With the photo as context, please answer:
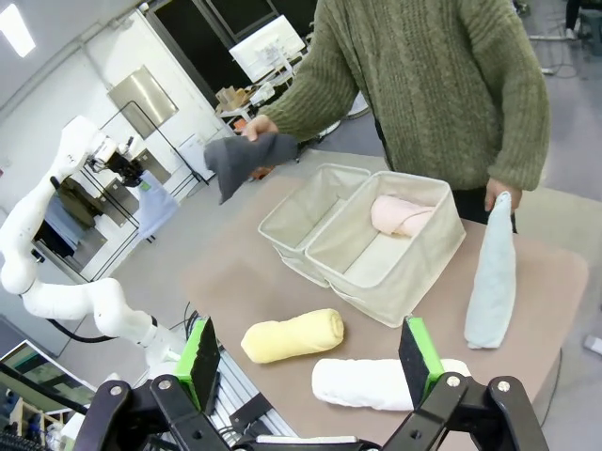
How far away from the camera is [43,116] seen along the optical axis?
3124 mm

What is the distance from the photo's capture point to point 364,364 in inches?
22.06

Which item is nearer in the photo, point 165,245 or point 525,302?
point 525,302

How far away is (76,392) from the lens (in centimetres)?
86.3

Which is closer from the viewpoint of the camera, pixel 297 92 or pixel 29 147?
pixel 297 92

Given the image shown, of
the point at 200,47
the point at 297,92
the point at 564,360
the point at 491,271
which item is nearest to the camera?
the point at 491,271

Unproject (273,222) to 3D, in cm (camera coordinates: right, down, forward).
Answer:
(-7.8, -3.1, 94.2)

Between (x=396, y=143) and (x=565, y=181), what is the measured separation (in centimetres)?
154.9

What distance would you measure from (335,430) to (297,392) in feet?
0.42

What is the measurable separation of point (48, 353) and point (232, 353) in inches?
168.06

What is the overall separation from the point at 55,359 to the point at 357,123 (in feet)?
15.56

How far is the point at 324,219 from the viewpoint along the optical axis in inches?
39.79

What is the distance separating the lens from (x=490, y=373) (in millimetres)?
489

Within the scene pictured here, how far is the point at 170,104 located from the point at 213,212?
1.75 m

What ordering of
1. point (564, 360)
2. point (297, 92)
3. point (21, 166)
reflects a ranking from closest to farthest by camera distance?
point (297, 92)
point (564, 360)
point (21, 166)

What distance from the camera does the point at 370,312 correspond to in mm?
680

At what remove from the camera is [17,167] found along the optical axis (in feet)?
9.97

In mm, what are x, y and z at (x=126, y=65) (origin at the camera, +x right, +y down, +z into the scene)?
(-2243, -2160, 3610)

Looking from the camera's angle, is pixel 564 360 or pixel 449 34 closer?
pixel 449 34

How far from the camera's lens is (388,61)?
653 mm

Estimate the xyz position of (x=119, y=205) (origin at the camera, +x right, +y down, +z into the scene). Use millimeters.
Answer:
(-2305, -360, 3918)

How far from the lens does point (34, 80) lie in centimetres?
291.3

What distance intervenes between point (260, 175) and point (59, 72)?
9.540 ft
